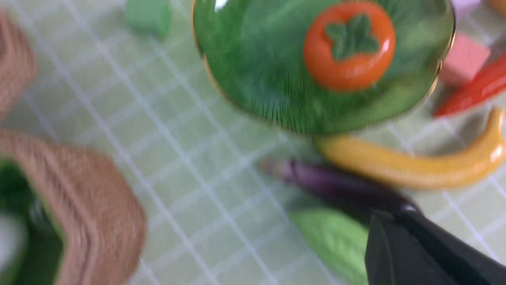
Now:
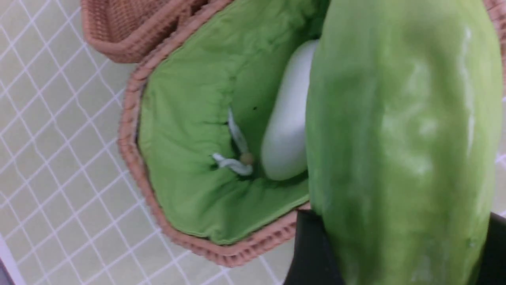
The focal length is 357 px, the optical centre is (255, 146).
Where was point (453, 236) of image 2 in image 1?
moved
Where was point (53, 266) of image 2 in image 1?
out of view
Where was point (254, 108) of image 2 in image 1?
out of view
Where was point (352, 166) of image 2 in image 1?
moved
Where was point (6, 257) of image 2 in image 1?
out of view
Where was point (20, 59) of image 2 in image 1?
out of view
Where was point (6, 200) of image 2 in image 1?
out of view
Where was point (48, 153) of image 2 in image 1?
out of view
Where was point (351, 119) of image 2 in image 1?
moved
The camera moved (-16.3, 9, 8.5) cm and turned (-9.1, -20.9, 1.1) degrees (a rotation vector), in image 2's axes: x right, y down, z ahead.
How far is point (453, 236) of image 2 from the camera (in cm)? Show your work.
Match in image 1: it moved, so can't triangulate
Depth by eye ≈ 8.5 cm
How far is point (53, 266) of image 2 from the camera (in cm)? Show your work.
Match in image 1: out of view, so can't triangulate
Depth by eye ≈ 48.3 cm
